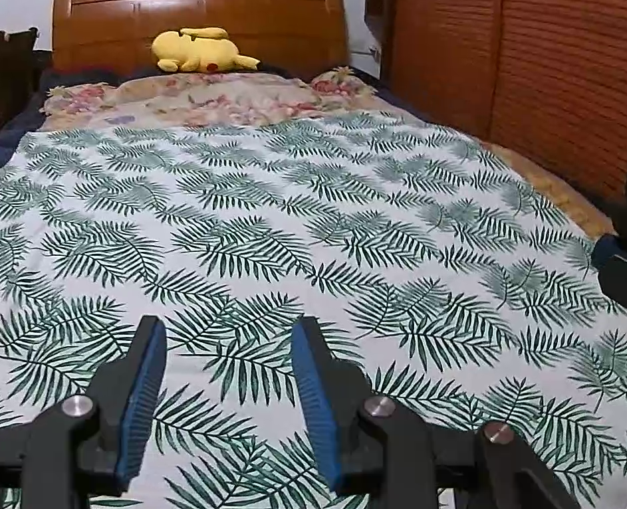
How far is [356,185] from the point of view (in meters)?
0.799

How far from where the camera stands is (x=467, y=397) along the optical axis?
369 millimetres

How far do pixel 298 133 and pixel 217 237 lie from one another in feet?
1.842

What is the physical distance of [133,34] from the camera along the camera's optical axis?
1.542m

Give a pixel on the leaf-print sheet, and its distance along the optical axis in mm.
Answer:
(235,214), 655 mm

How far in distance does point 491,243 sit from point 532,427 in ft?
1.251

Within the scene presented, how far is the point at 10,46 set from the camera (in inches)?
36.59

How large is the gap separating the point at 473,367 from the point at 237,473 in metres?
0.266

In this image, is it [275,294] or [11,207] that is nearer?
[275,294]

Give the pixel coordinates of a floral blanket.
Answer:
(215, 101)

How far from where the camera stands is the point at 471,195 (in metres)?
0.776

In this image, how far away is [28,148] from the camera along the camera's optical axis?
84.7 centimetres

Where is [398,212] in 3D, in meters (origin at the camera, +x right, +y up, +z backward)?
(0.153, 0.072, -0.714)

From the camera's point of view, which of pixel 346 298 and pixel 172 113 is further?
pixel 172 113

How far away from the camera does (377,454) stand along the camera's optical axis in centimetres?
7.9

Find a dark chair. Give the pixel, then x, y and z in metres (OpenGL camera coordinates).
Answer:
[12, 74], at (-1.024, 0.626, -1.026)

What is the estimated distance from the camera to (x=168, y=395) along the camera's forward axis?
0.339 meters

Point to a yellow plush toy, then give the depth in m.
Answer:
(198,51), 1.521 m

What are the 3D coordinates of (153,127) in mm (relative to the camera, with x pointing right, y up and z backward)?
(-453, 366, -1063)

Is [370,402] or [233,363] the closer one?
[370,402]

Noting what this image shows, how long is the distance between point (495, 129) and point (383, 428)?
51.06 inches
